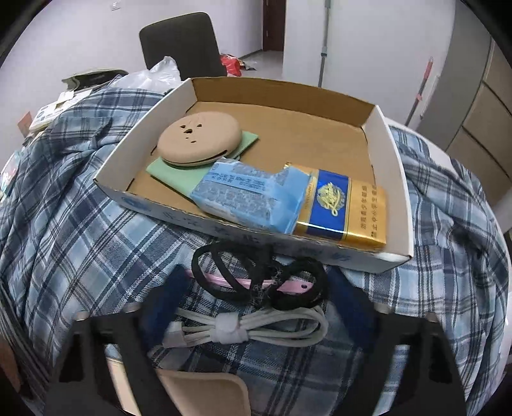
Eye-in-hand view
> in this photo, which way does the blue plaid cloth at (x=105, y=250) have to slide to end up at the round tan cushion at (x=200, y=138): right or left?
Right.
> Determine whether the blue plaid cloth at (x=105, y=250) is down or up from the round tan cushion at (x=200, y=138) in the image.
Down.
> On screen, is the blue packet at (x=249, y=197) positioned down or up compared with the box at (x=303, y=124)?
Down.
